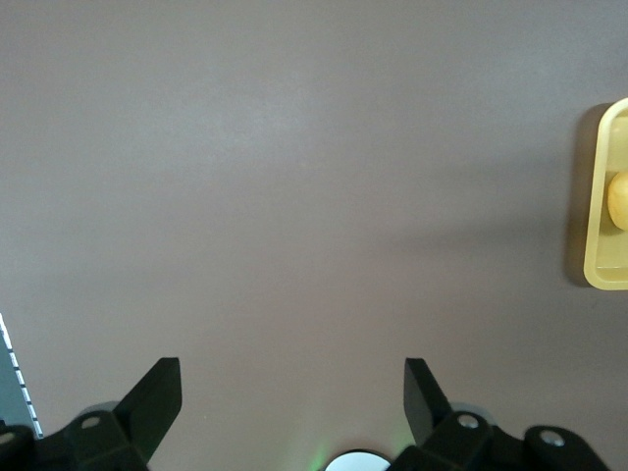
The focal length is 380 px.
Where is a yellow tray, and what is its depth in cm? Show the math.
Pixel: (606, 240)
Opposite edges: (605, 112), (605, 288)
Span in pixels = 288 - 112 = 176 px
Real span ≈ 24.4 cm
Distance = focal length * real span / span in pixels = 380 * 24.4 / 176 = 52.7 cm
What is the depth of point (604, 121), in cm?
48.7
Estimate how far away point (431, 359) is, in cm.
62.2
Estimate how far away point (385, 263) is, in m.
0.595
